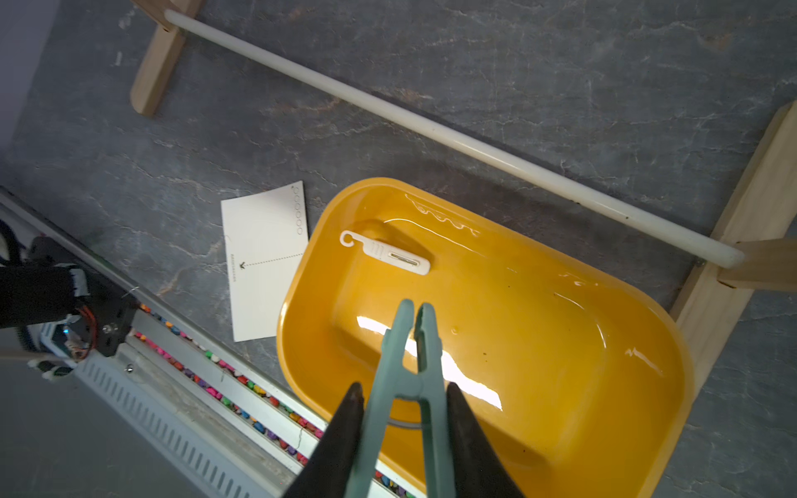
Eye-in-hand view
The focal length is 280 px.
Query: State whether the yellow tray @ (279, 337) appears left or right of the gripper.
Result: Left
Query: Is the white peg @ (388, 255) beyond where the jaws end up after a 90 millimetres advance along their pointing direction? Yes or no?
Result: Yes
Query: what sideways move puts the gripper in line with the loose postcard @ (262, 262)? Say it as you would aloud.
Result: Left by one hundred forty-five millimetres
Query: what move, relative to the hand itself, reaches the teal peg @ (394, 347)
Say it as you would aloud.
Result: Left by three millimetres / up by seventeen millimetres / forward by six millimetres
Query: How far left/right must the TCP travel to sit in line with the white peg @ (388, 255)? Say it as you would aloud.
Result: Left by twelve millimetres
